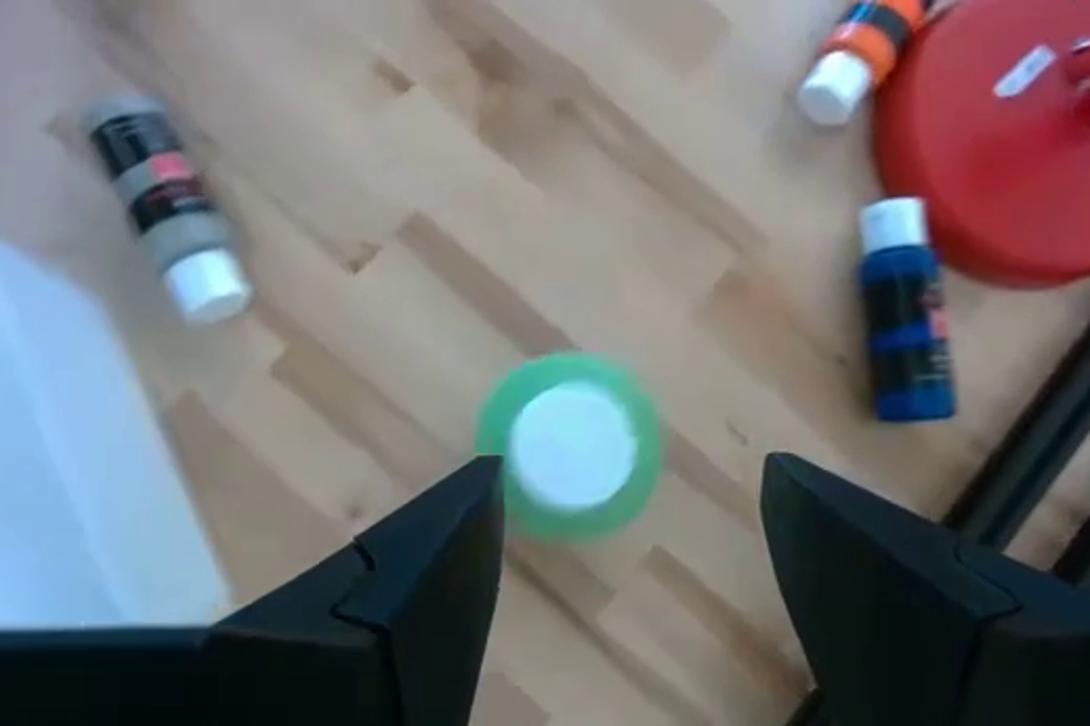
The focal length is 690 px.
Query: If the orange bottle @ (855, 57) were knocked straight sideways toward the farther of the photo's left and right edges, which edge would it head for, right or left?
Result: Left
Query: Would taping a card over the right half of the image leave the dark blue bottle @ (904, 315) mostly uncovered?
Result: No
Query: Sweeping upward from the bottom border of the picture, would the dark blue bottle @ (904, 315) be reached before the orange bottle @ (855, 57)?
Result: Yes
